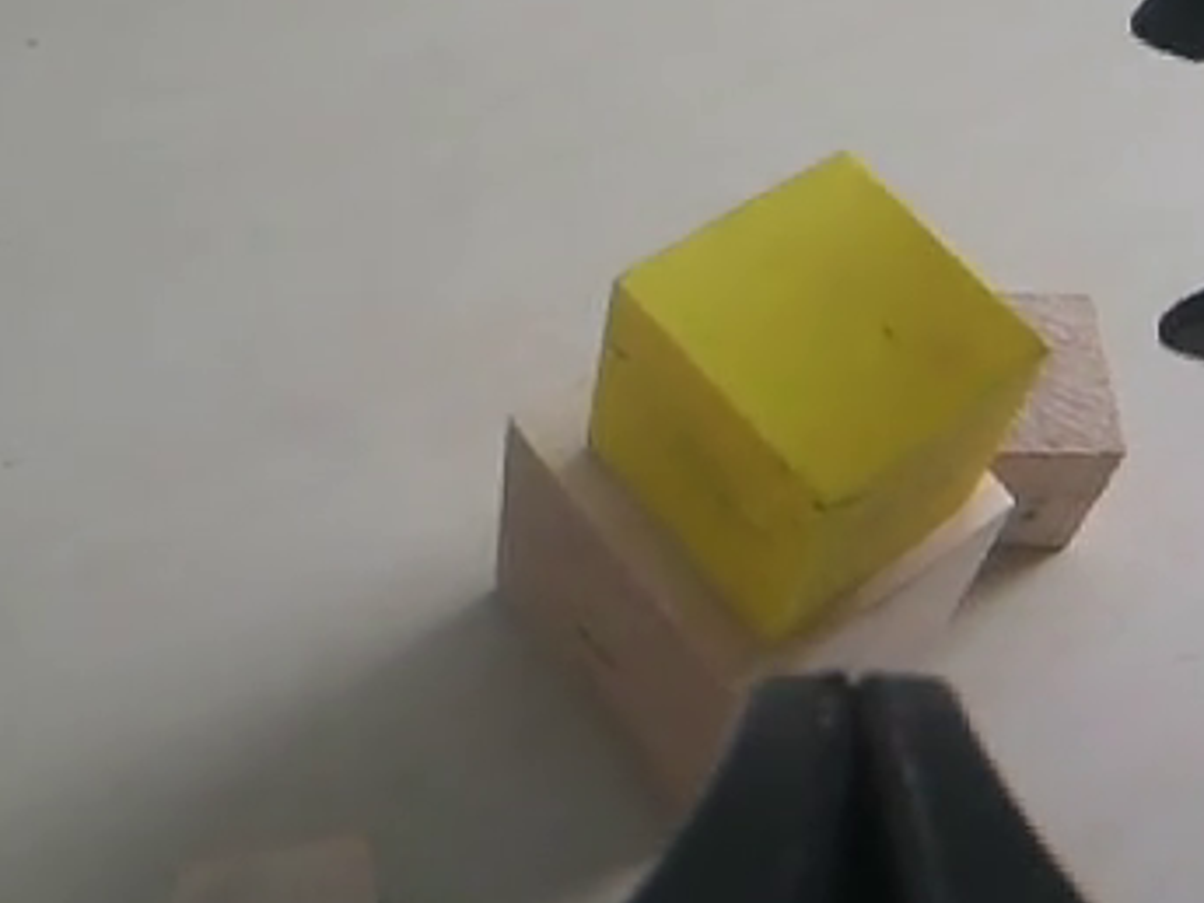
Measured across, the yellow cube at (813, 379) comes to 0.080 metres.
